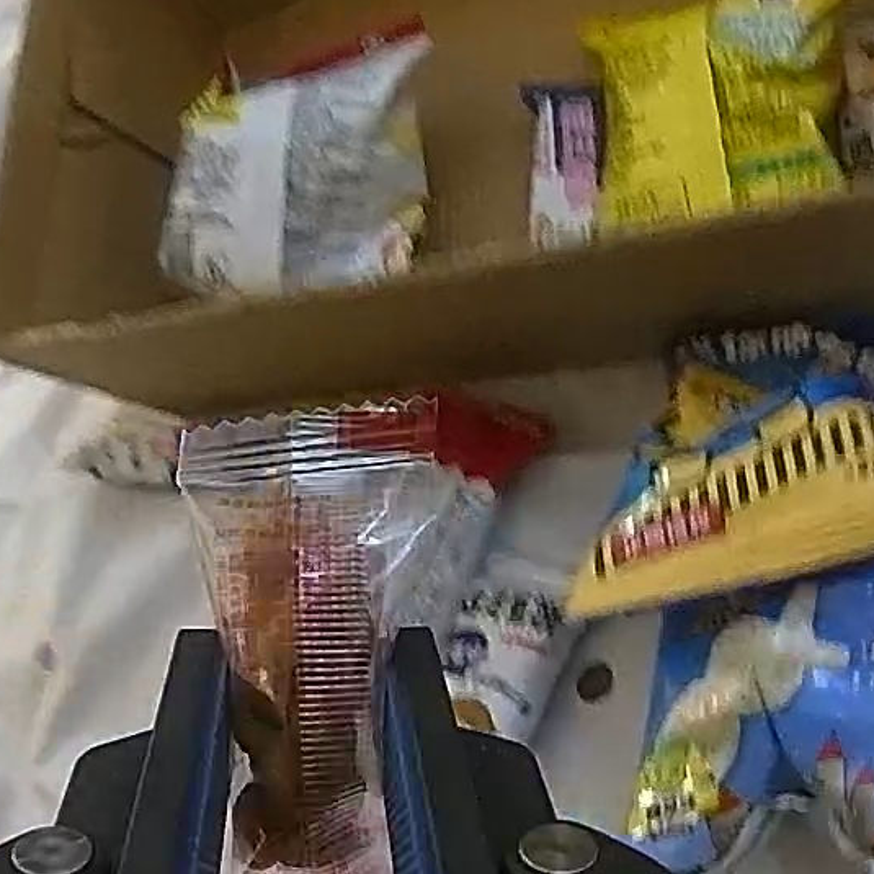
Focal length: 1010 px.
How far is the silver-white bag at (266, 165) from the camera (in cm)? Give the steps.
Real size ≈ 7.8 cm
Edge pixels: (177, 165), (423, 165)
Size in pixels = 423 − 177 = 246 px
Distance from the camera = focal length × real size ÷ size in pixels = 1010 × 7.8 ÷ 246 = 32.0 cm
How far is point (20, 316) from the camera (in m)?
0.303
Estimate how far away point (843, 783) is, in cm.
14.3
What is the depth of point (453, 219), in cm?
31.9
